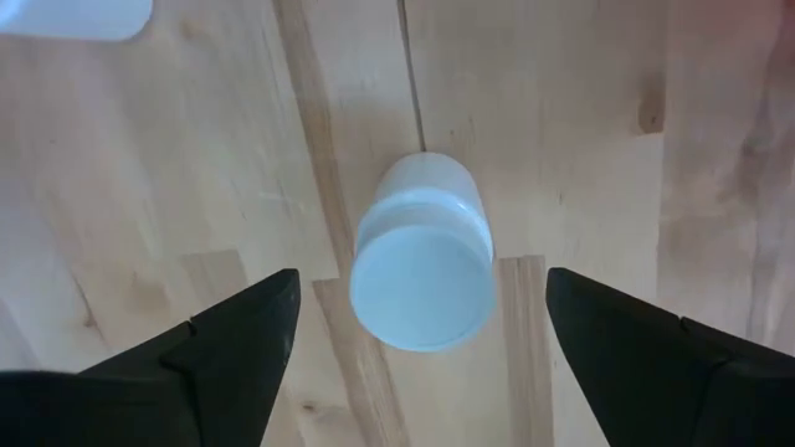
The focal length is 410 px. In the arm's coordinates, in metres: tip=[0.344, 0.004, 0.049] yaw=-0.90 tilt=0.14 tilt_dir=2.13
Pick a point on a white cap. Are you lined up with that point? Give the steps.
White cap: pixel (420, 253)
Where the gripper would land: (434, 289)
Error right in the image: about -0.004 m
Error up in the image: about 0.016 m
Image right, in the arm's axes = (cos(yaw), sin(yaw)) = (cos(-0.90), sin(-0.90)) = (0.622, -0.783)
Image up, in the arm's axes = (-sin(yaw), cos(yaw)) = (0.783, 0.622)
Move = error right * image right + error up * image up = -0.004 * (0.622, -0.783) + 0.016 * (0.783, 0.622) = (0.010, 0.013) m
Goal = tip + move = (0.344, 0.004) + (0.010, 0.013) = (0.354, 0.017) m
Length of the move = sqrt(0.010^2 + 0.013^2) = 0.016 m
Lined up (within 0.02 m)? 0.016 < 0.02, so yes
